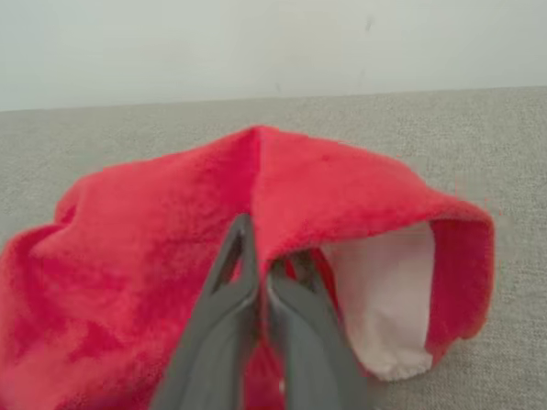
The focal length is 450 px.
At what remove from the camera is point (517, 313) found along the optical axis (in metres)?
0.173

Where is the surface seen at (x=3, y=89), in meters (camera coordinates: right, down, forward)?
(-0.422, -0.181, 0.697)

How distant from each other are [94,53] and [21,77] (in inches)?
5.88

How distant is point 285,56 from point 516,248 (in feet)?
1.315

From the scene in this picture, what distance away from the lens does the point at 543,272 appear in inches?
7.29

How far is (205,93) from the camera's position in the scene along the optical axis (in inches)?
23.37

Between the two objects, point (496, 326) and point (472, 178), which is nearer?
point (496, 326)

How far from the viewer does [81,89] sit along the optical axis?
2.141ft

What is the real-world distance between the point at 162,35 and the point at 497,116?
42.3cm

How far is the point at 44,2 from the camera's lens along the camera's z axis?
584 mm

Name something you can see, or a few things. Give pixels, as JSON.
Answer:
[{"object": "garment", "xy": [131, 288]}]

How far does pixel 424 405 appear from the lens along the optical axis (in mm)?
155

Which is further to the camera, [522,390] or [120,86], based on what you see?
[120,86]

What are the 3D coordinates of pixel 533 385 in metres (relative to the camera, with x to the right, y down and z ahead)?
(0.091, 0.063, 0.151)

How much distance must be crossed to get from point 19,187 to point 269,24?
319 mm

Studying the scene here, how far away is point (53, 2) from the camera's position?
58.0cm

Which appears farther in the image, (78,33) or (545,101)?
(78,33)

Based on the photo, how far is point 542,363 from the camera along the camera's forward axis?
15.6cm
